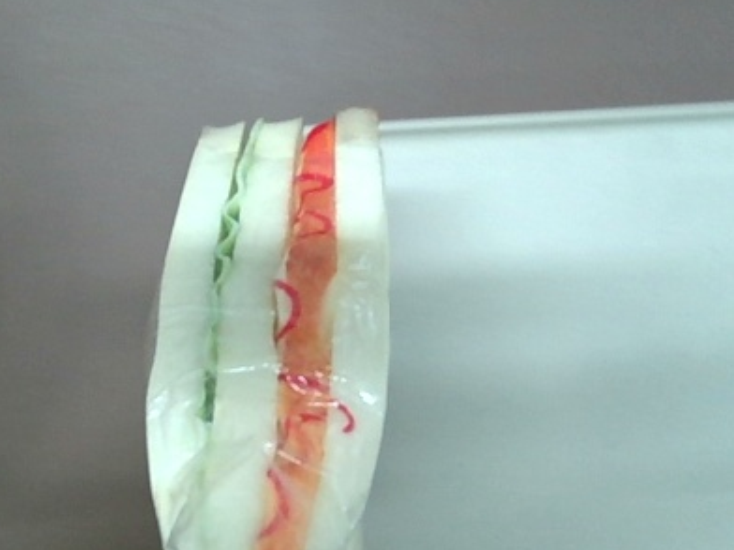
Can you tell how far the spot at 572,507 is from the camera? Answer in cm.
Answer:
37.8 centimetres
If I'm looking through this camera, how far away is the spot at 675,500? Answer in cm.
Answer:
38.2 centimetres
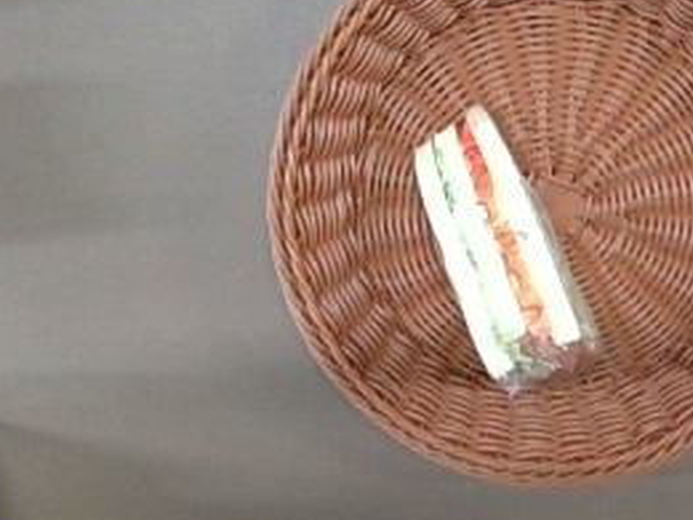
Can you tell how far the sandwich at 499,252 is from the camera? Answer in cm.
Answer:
49.4 centimetres
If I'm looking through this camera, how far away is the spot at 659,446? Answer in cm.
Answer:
53.2 centimetres
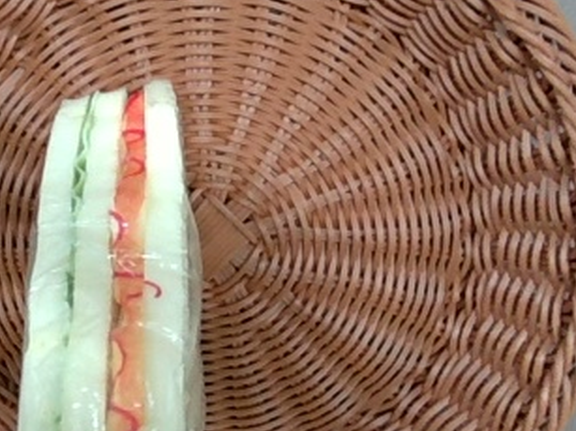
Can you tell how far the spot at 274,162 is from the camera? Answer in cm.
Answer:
29.8 centimetres
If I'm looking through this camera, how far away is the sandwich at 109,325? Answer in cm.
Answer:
21.3 centimetres
